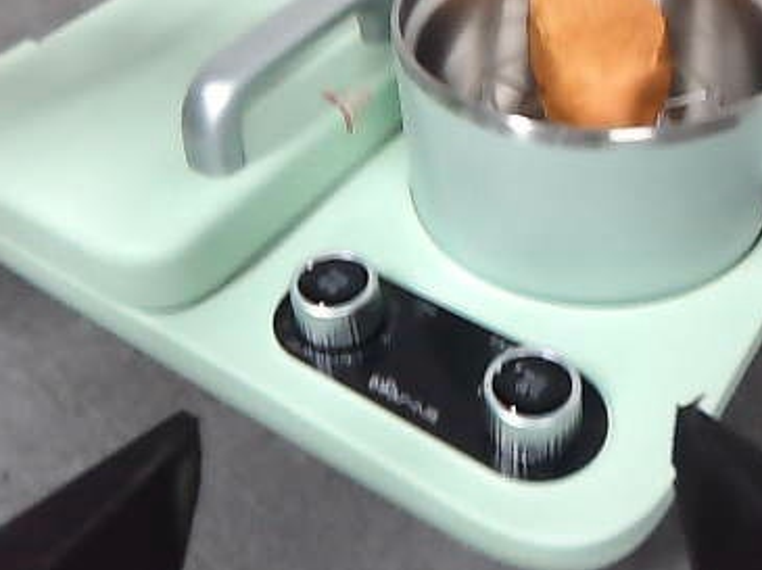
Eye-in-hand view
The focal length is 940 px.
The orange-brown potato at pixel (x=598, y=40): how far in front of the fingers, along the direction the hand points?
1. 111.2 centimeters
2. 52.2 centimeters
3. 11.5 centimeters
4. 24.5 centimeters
4
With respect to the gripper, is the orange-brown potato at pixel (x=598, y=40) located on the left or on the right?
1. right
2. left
1
